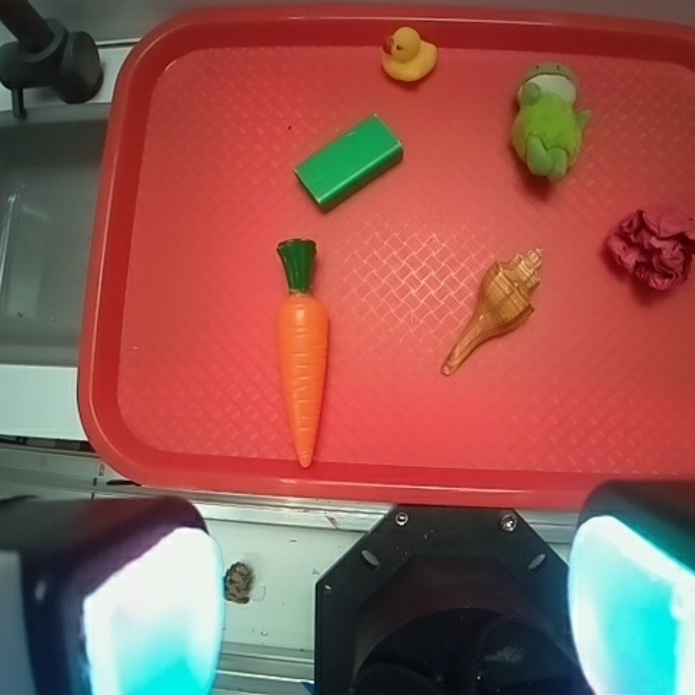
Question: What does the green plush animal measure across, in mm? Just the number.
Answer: 35

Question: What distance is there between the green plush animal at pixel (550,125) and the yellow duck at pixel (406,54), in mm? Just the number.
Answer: 96

